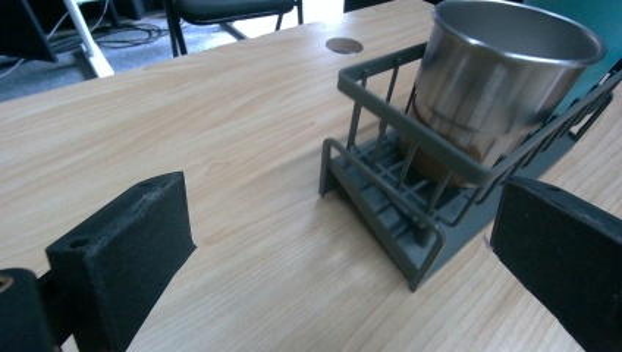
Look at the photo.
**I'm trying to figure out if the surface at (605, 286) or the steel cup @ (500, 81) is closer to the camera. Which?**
The surface at (605, 286).

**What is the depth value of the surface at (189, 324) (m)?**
0.174 m.

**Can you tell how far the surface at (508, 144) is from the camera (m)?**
0.164 m.

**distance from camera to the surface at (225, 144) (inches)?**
10.8 in.

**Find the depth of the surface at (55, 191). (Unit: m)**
0.230 m.

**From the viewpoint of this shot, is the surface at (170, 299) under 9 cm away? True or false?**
False.

